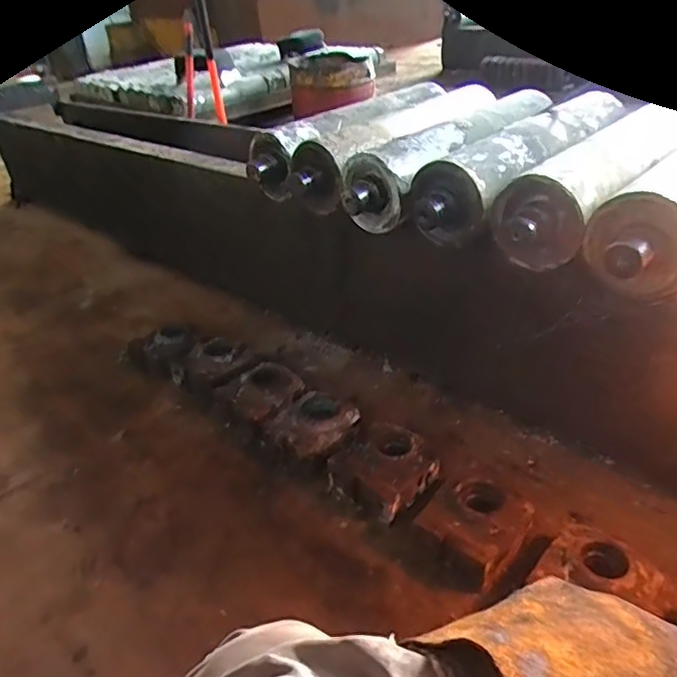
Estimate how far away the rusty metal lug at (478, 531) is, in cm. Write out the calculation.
Endpoints: (498, 480), (437, 577)
Physical span: about 19.3 cm
Apparent span = sqrt((498 - 437)^2 + (577 - 480)^2) = 115 px
Focal length: about 560 px
Distance = focal length * physical span / apparent span = 560 * 19.3 / 115 = 94.0 cm
